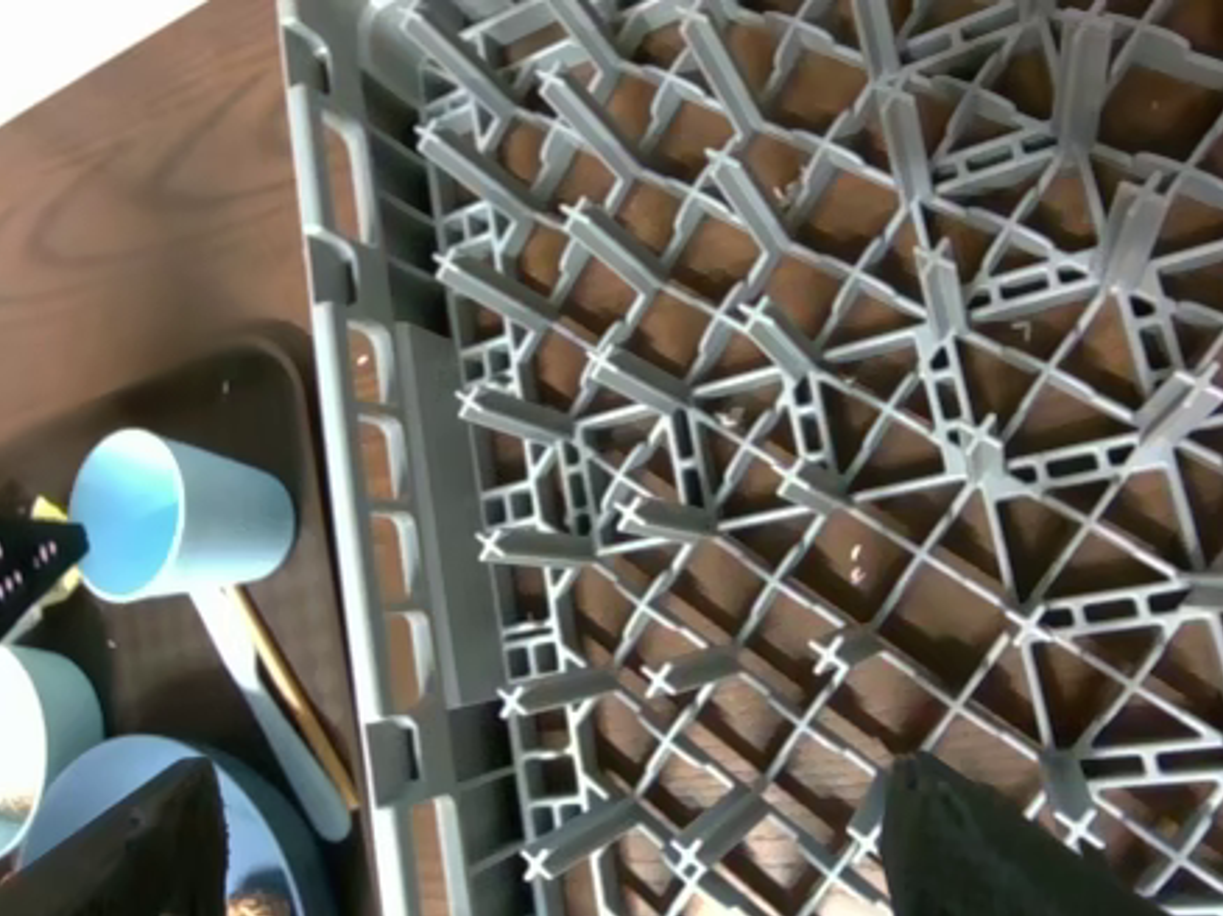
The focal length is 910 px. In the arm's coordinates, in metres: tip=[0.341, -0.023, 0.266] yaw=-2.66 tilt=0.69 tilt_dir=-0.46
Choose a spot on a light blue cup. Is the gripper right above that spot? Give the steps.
Light blue cup: at (188, 515)
Spot straight below the gripper: (883, 671)
Gap right in the image: about -0.274 m
Gap up in the image: about 0.061 m
Image right, in the arm's axes = (cos(yaw), sin(yaw)) = (cos(-2.66), sin(-2.66)) = (-0.886, -0.463)
Image up, in the arm's axes = (-sin(yaw), cos(yaw)) = (0.463, -0.886)
Move = gap right * image right + gap up * image up = -0.274 * (-0.886, -0.463) + 0.061 * (0.463, -0.886) = (0.271, 0.073) m
Goal = tip + move = (0.341, -0.023) + (0.271, 0.073) = (0.612, 0.050) m
Length of the move = sqrt(0.271^2 + 0.073^2) = 0.281 m
Lined up (within 0.02 m)? 0.281 >= 0.02, so no
